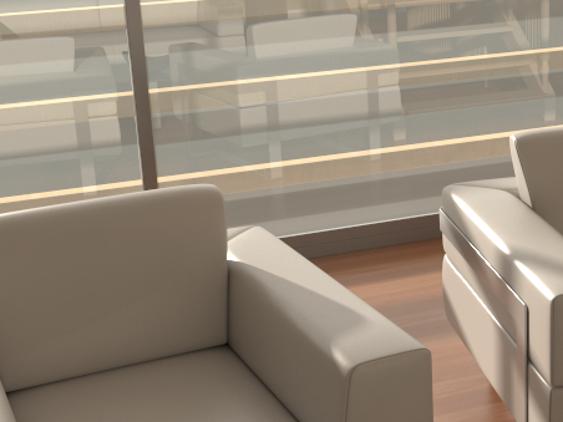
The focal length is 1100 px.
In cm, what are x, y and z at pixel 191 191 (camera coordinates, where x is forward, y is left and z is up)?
(249, 20, 4)

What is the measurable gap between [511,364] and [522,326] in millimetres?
163

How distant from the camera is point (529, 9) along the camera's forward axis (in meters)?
4.21

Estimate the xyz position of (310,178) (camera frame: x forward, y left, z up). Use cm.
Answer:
(413, -11, 12)

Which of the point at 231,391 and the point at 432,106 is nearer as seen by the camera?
the point at 231,391

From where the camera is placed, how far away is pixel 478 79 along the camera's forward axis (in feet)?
13.9

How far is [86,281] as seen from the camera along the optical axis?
237cm

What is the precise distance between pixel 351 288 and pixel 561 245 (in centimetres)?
152

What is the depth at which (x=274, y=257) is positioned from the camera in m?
2.49

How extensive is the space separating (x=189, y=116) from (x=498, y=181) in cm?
136

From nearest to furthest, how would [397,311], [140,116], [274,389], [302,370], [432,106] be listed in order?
[302,370], [274,389], [397,311], [140,116], [432,106]

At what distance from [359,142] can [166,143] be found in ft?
2.39

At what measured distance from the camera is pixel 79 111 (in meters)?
3.86

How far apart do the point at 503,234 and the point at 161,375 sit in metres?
0.84

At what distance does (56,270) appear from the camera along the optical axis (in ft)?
7.71

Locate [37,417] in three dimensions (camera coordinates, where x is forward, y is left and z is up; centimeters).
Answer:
(222, 48, -41)

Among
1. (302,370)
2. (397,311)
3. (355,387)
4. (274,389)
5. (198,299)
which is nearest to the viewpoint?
(355,387)

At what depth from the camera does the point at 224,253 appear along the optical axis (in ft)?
8.12

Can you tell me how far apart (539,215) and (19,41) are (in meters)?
1.90

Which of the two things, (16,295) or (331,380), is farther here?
(16,295)

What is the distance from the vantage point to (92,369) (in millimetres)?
2393

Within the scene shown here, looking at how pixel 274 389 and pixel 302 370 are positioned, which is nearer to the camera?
pixel 302 370

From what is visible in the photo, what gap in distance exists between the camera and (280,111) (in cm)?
403
